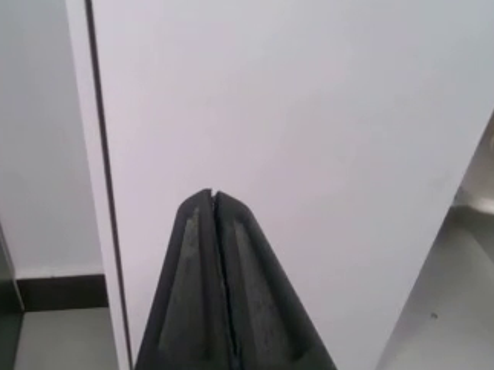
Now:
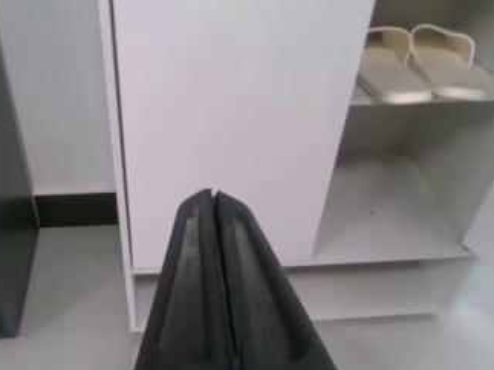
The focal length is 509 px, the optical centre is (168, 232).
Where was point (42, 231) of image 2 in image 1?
[27, 316]
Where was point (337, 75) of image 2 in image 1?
[426, 195]
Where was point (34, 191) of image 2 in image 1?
[16, 275]
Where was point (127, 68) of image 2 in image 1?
[127, 198]
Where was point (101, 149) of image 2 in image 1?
[97, 227]
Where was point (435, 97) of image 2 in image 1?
out of view
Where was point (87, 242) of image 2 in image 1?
[82, 333]
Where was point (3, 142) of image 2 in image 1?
out of view
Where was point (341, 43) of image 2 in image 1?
[439, 156]
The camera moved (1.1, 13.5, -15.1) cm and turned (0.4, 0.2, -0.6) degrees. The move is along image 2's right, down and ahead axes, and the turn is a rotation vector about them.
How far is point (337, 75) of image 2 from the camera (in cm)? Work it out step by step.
In image 1: (426, 195)
Lens distortion: small
Corrected for the turn = (426, 195) rotated by (-0.4, -0.2, 0.6) degrees = (424, 201)
Shift in y = 201 - 75 = 126 px
Pixels from centre = 201 - 232 = -31 px
Depth = (focal length · move down - pixels from centre · move ahead) / shift = (509 · 13.5 - (-31) · (-15.1)) / 126 = (6871.5 - 468.1) / 126 = 6403.4 / 126 = 50.8 cm
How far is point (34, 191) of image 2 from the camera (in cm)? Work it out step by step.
In image 1: (16, 275)
Lens distortion: small
Corrected for the turn = (16, 275) rotated by (-0.4, -0.2, 0.6) degrees = (14, 277)
Shift in y = 277 - 191 = 86 px
Pixels from centre = 277 - 232 = 45 px
Depth = (focal length · move down - pixels from centre · move ahead) / shift = (509 · 13.5 - 45 · (-15.1)) / 86 = (6871.5 - (-679.5)) / 86 = 7551 / 86 = 87.8 cm
